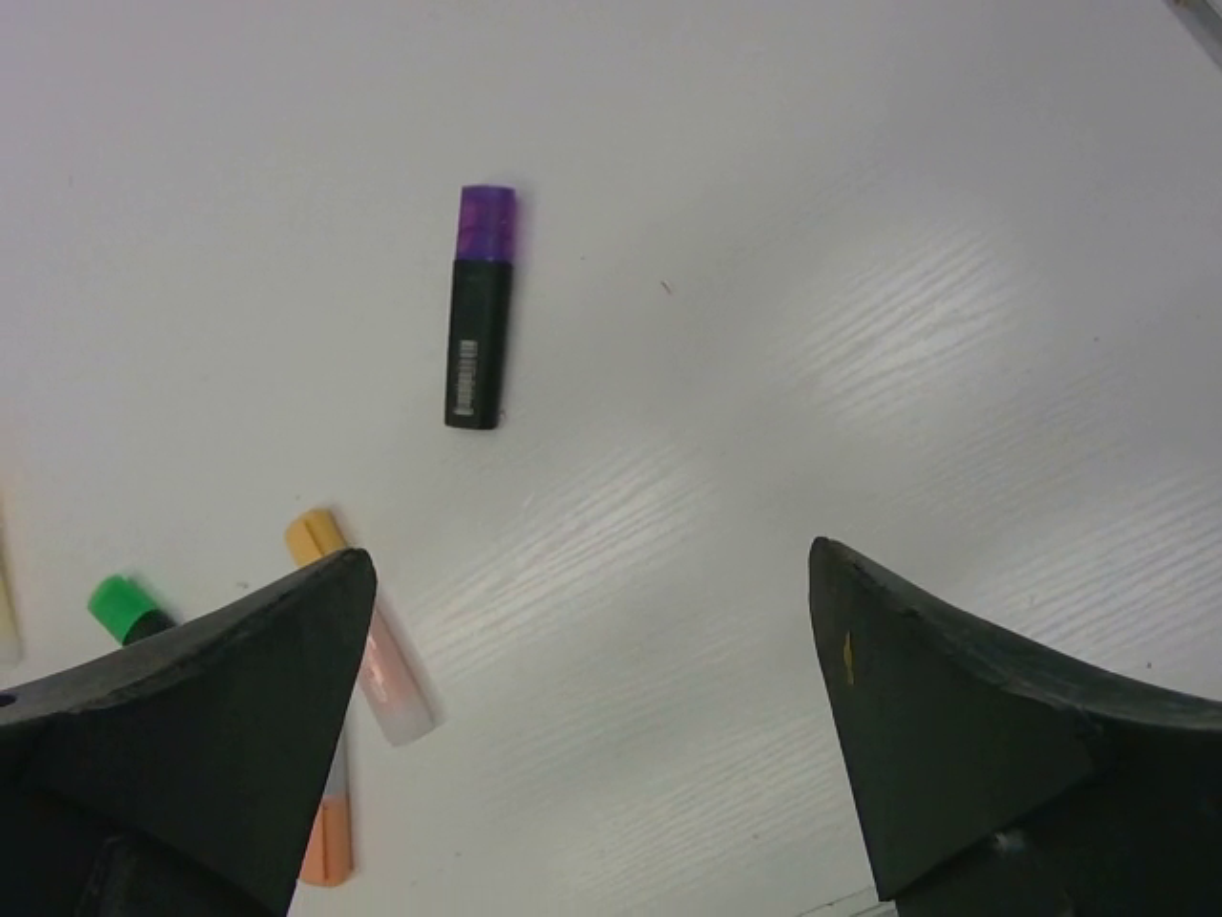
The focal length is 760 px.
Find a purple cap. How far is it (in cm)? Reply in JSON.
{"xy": [489, 220], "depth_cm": 31.9}
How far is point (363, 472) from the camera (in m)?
0.358
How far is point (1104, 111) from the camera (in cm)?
26.1
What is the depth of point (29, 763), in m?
0.063
